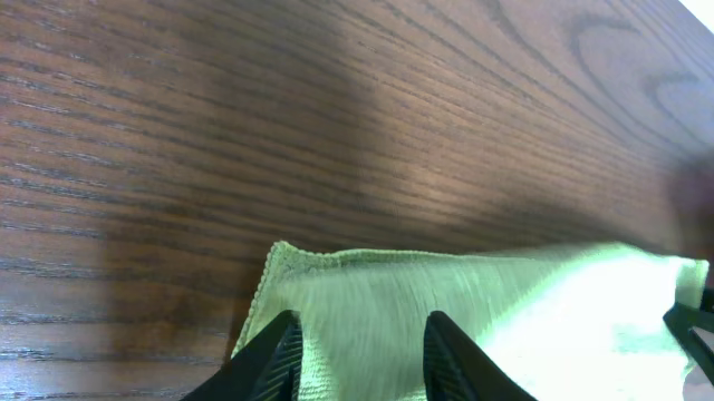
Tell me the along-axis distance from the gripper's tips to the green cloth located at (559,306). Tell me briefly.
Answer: Around 0.075 m to go.
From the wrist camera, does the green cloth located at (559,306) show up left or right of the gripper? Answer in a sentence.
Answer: Pretty sure it's right.
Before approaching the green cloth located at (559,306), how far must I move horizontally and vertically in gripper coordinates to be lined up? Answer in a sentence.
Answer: Move the gripper 0.106 m right and 0.061 m down.
